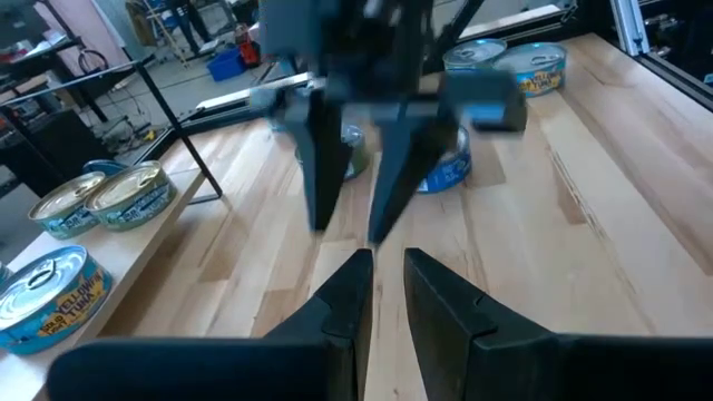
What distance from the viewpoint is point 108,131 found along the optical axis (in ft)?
12.53

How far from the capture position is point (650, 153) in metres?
0.30

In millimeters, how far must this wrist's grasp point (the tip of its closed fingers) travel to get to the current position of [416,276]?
21

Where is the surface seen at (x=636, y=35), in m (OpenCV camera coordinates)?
(0.339, -0.206, 0.436)

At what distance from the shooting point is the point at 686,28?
0.49 meters

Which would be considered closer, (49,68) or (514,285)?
(514,285)

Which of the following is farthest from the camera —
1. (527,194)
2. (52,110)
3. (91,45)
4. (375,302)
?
(91,45)

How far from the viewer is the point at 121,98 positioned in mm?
4591

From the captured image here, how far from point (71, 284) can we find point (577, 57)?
60.6cm

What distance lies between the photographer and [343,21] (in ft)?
0.53

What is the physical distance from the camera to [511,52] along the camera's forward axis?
473 mm

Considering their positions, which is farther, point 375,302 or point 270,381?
point 375,302

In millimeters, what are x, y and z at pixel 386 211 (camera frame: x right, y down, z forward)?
(16, 4, 207)

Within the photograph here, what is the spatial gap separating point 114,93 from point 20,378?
5.53 m

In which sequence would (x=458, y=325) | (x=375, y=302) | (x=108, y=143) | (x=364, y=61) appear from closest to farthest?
(x=458, y=325) → (x=364, y=61) → (x=375, y=302) → (x=108, y=143)

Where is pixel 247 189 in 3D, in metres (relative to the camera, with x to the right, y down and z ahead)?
(-0.141, -0.018, 0.460)

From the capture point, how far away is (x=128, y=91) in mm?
4727

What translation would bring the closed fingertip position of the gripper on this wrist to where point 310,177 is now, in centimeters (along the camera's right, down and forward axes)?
(-4.1, -3.6, 12.1)

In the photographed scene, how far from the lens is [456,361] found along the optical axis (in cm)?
6.6

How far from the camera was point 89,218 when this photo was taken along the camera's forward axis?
0.40 metres

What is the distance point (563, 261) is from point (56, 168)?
11.859 ft

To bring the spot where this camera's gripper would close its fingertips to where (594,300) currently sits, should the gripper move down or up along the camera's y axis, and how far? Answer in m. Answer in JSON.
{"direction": "down", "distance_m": 0.041}

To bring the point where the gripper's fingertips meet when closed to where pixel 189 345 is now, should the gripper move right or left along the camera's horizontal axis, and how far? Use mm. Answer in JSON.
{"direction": "left", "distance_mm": 26}

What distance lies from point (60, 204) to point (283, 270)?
28.4 centimetres

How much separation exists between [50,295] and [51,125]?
3550mm

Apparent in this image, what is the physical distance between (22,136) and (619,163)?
369.1 centimetres

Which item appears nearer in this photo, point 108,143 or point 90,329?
point 90,329
